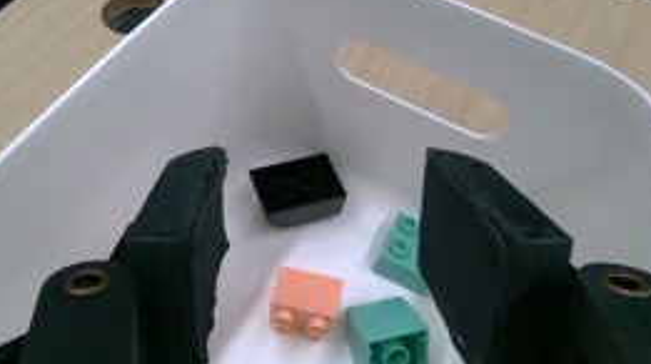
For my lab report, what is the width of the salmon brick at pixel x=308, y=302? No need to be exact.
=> 3 centimetres
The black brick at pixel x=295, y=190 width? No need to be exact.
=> 5 centimetres
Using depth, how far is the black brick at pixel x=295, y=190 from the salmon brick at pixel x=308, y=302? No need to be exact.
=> 7 centimetres
